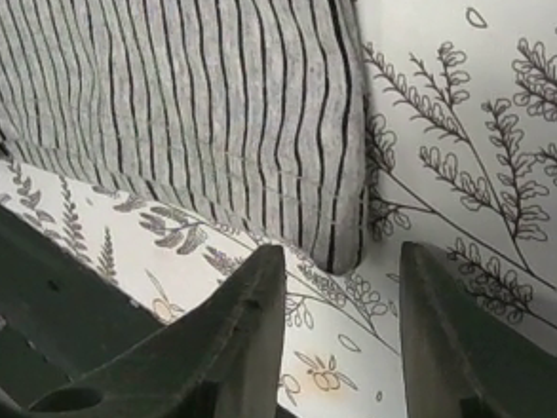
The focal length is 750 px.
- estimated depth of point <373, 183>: 151 millimetres
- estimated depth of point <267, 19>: 153 millimetres
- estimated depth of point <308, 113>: 153 millimetres
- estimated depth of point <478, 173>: 132 millimetres
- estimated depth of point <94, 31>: 196 millimetres
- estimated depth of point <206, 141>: 181 millimetres
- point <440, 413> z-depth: 87 millimetres
